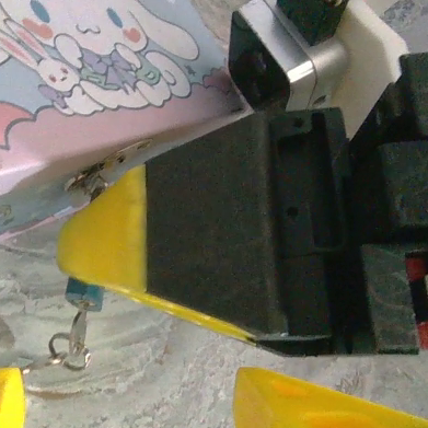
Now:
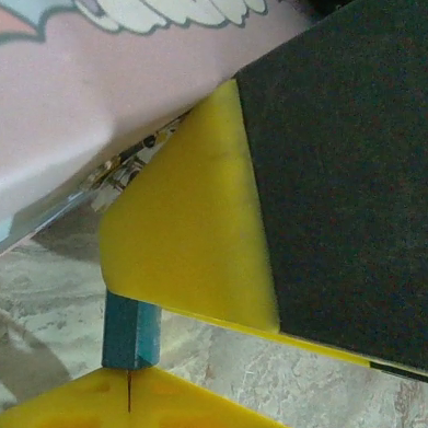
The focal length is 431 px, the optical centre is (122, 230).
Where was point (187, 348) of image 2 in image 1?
[151, 331]
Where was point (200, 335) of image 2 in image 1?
[162, 323]
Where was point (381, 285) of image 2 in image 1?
[192, 271]
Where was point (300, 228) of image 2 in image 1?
[165, 245]
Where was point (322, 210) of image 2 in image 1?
[173, 237]
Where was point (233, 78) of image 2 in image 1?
[144, 163]
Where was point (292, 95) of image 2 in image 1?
[166, 182]
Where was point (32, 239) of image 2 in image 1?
[43, 248]
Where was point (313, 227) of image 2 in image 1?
[170, 244]
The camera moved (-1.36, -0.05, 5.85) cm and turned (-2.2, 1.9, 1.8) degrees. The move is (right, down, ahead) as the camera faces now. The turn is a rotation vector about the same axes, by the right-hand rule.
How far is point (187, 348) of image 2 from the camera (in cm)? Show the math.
In image 1: (151, 331)
Lens distortion: small
Corrected for the turn = (151, 331) rotated by (2.2, -1.9, -1.8) degrees = (139, 313)
Parallax in x = 139 - 187 = -48 px
Pixels from centre = 139 - 122 = 17 px
Depth = (focal length * move right - pixels from centre * move ahead) / parallax = (431 * (-1.36) - 17 * 5.85) / (-48) = (-586.16 - 99.45) / (-48) = -685.61 / (-48) = 14.3 cm
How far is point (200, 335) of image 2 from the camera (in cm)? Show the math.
In image 1: (162, 323)
Lens distortion: small
Corrected for the turn = (162, 323) rotated by (2.2, -1.9, -1.8) degrees = (150, 305)
Parallax in x = 150 - 200 = -50 px
Pixels from centre = 150 - 122 = 28 px
Depth = (focal length * move right - pixels from centre * move ahead) / parallax = (431 * (-1.36) - 28 * 5.85) / (-50) = (-586.16 - 163.8) / (-50) = -749.96 / (-50) = 15.0 cm
